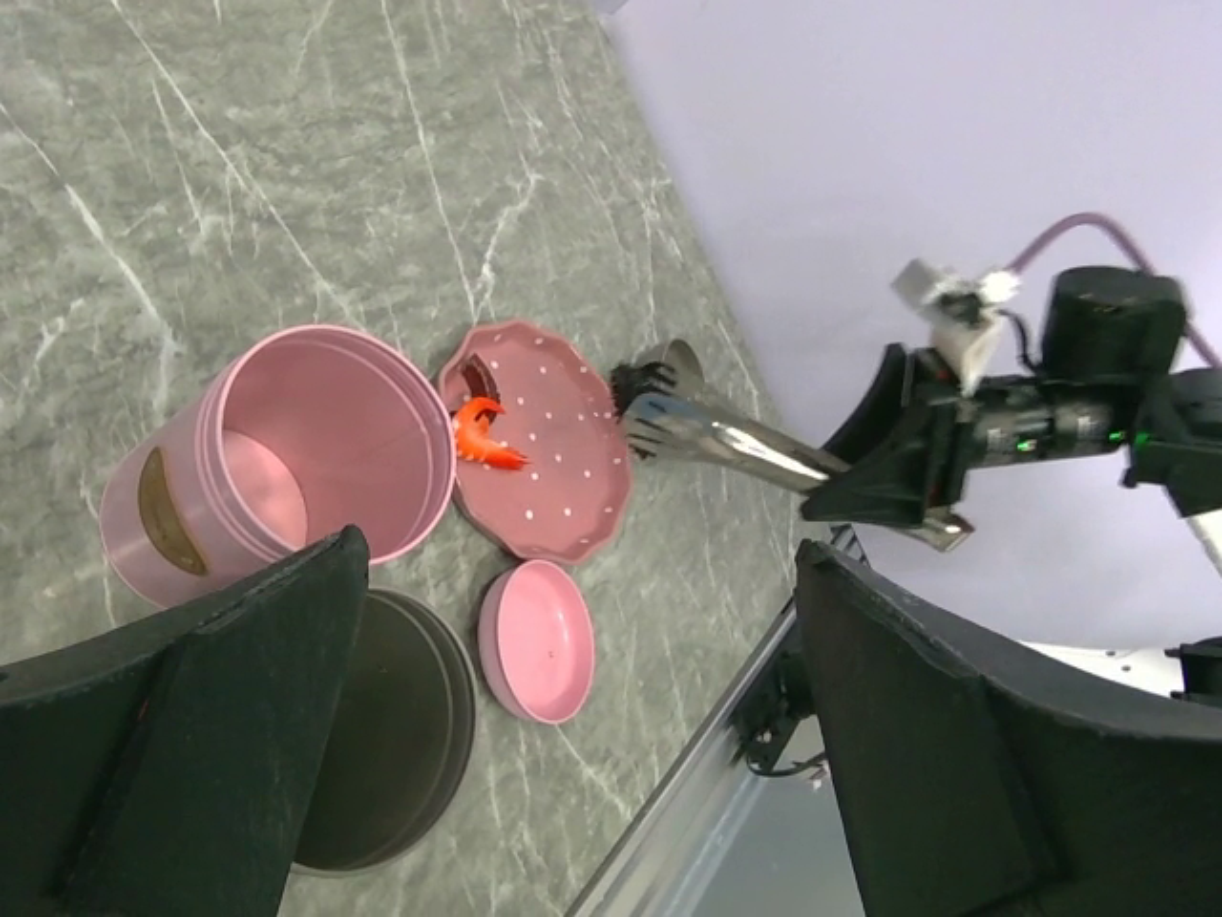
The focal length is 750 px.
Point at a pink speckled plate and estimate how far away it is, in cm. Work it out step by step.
Position in the image: (554, 511)
Opposite edges: (517, 321), (556, 563)
Size in the image = sqrt((556 - 517)^2 + (563 - 321)^2) = 245 px
True size ≈ 19.4 cm
Distance from the camera = focal length * true size / size in the image = 750 * 19.4 / 245 = 59.4 cm
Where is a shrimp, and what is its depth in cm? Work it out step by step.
Position in the image: (472, 419)
Opposite edges: (468, 404), (497, 466)
Size in the image = sqrt((497 - 468)^2 + (466 - 404)^2) = 68 px
True size ≈ 5.1 cm
Distance from the camera = focal length * true size / size in the image = 750 * 5.1 / 68 = 56.2 cm
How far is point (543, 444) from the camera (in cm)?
59.7
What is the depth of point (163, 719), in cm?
8.3
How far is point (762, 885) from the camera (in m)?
0.665
